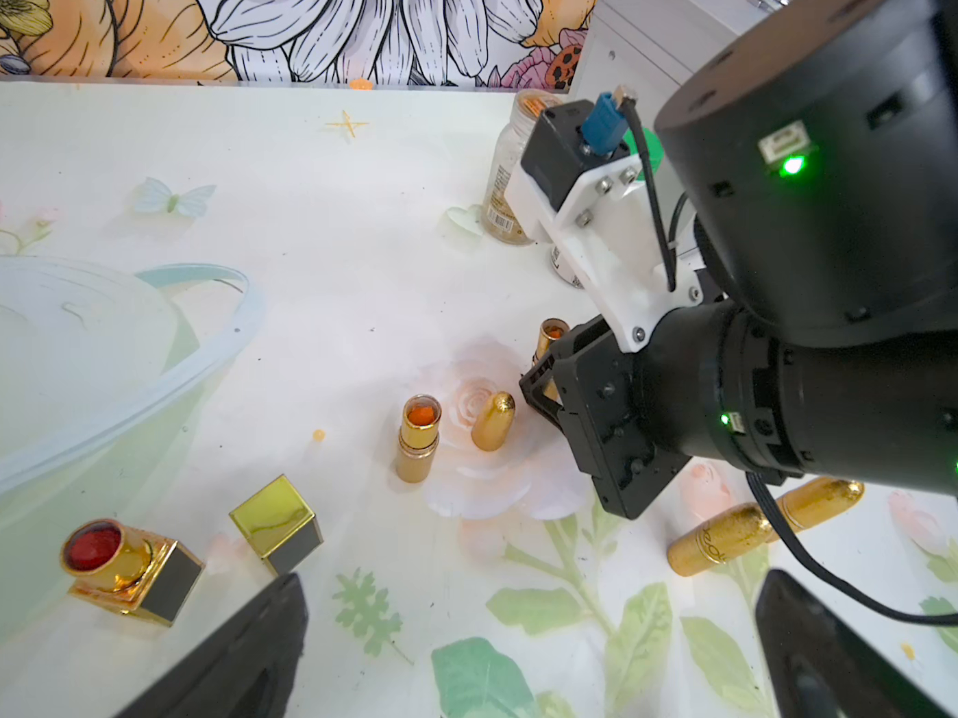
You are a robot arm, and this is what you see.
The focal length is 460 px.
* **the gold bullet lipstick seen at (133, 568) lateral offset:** left: 14 cm
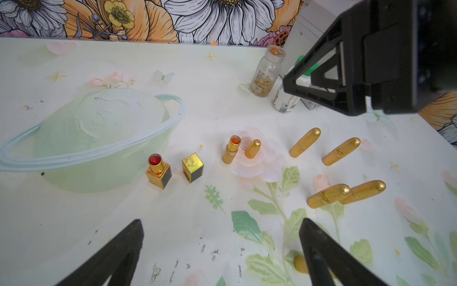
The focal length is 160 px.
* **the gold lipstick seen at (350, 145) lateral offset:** right: 21 cm
